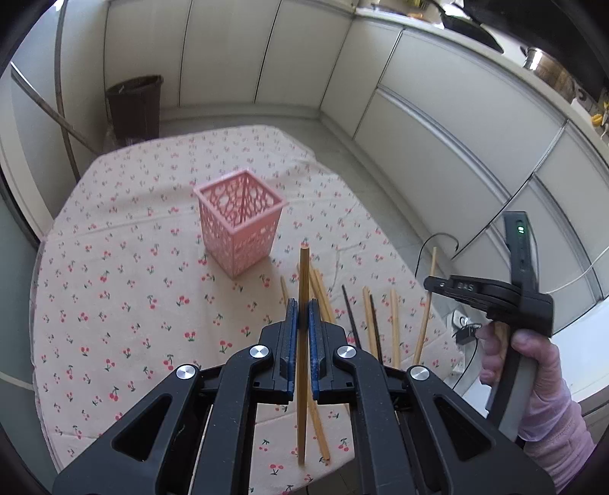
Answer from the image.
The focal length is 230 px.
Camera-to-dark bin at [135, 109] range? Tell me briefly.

Roughly 59.3 cm.

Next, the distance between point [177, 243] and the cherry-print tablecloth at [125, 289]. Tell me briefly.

Estimated: 10.1 cm.

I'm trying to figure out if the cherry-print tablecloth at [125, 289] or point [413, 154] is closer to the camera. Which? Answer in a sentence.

The cherry-print tablecloth at [125, 289] is closer.

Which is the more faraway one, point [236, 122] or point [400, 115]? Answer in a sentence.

I think point [236, 122].

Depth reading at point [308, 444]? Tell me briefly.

19.3 cm from the camera.

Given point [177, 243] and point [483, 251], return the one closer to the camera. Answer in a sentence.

It looks like point [177, 243] is nearer.

